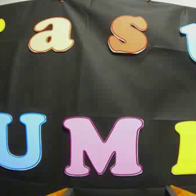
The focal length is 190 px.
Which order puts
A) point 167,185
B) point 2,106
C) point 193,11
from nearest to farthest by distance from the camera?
point 167,185 < point 2,106 < point 193,11

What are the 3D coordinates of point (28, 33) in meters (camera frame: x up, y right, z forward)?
(0.412, -0.395, 0.948)

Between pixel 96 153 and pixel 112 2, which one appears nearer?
pixel 96 153

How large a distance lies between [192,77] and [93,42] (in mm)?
546

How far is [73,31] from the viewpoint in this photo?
94.6 cm

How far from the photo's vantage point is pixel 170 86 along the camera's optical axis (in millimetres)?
862

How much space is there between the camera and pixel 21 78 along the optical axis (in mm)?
880

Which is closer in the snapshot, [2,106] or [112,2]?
[2,106]

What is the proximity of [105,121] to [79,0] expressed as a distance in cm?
82.2

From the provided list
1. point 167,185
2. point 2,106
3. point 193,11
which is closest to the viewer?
point 167,185

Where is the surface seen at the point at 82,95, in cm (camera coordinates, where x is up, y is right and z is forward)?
(1.3, -7.1, 85.7)

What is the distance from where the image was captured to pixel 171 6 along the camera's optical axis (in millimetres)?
1000

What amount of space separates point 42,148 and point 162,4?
115.3 cm

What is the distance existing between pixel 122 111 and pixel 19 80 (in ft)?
1.75

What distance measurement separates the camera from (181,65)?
0.89 meters

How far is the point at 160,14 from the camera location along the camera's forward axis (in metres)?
0.98

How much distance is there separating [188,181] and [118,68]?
0.71 meters

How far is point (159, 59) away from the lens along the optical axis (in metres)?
0.90

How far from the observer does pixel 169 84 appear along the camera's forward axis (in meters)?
0.86

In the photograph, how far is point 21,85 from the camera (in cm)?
87.1

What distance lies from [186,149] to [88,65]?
0.65 m

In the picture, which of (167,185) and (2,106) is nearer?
(167,185)

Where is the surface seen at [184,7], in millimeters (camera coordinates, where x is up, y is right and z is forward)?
(695, 532, 1001)
